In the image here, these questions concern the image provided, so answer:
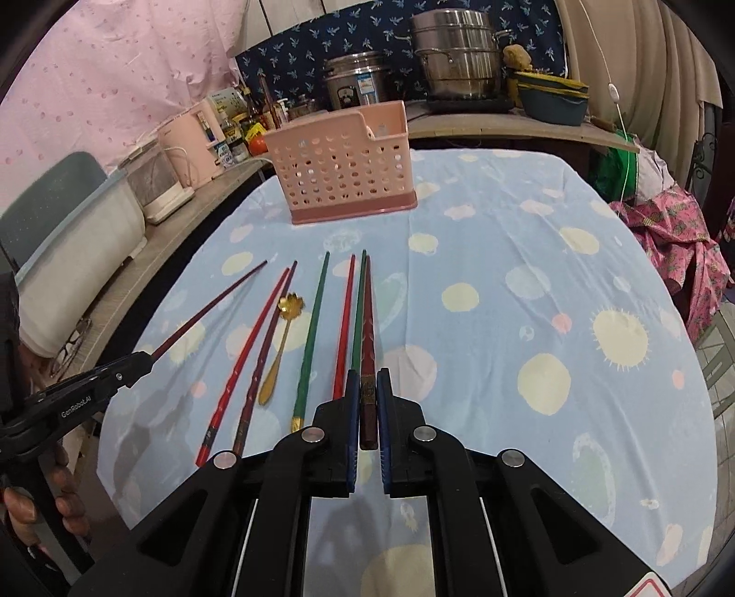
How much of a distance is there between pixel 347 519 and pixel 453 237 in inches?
11.33

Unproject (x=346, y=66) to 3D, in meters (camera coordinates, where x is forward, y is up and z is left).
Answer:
(0.697, 0.812, 0.077)

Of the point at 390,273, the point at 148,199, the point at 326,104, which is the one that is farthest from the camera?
the point at 326,104

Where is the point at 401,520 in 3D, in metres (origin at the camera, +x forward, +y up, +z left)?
(0.136, -0.128, -0.019)

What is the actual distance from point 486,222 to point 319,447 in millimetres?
319

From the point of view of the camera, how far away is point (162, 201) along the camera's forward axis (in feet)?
1.818

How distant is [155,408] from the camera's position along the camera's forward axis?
0.229 metres

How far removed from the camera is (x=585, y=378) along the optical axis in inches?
6.46

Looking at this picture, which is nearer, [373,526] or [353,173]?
[373,526]

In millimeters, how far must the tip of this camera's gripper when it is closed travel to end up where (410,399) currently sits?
75

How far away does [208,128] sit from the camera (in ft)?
2.026

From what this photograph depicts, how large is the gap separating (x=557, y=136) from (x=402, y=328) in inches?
26.72

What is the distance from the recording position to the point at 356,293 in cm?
27.7

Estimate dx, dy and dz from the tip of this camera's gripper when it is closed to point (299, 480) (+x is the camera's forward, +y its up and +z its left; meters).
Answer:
(-0.072, -0.004, 0.018)

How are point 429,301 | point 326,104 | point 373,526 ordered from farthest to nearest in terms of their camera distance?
1. point 326,104
2. point 429,301
3. point 373,526

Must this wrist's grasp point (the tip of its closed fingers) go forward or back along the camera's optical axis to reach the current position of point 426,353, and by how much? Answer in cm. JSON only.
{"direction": "forward", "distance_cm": 8.6}

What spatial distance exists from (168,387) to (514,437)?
0.327 meters

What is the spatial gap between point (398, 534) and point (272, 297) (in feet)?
0.840

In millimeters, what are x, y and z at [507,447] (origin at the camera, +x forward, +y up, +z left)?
(152, -90, -89)

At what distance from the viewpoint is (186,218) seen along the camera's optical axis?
481 mm

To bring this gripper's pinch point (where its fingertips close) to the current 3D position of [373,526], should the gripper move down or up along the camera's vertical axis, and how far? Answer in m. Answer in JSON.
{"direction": "down", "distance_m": 0.096}

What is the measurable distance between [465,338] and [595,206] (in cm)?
32.0

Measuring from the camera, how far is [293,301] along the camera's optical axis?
277 millimetres

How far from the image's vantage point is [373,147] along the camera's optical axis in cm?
30.9

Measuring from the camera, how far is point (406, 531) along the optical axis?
0.428 ft

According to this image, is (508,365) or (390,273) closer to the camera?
(508,365)

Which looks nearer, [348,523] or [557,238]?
[348,523]
